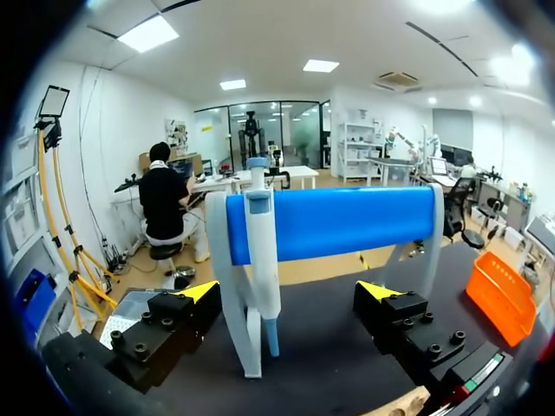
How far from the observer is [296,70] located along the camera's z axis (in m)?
2.96

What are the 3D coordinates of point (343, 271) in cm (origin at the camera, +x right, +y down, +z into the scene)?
(50.0, 47.8, 151.3)

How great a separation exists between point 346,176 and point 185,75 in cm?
432.0

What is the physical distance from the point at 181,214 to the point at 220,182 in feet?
1.48

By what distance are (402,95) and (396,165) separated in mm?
2907

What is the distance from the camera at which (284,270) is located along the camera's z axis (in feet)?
5.18

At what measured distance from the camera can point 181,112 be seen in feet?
12.04

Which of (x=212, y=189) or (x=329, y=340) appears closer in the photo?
(x=329, y=340)

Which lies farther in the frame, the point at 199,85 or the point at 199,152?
the point at 199,152

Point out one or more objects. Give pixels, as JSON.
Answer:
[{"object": "glass partition", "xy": [287, 130]}]

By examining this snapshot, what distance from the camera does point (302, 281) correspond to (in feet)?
4.72

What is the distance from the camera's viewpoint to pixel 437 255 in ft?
0.66

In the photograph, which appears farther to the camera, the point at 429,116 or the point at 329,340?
the point at 429,116

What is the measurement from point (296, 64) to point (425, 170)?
9.827 feet

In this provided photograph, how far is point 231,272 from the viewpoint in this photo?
17.0 centimetres

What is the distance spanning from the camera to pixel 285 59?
7.925 ft

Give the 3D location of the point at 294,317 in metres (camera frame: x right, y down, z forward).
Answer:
(0.015, 0.201, 0.329)

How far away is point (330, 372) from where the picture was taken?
0.702ft
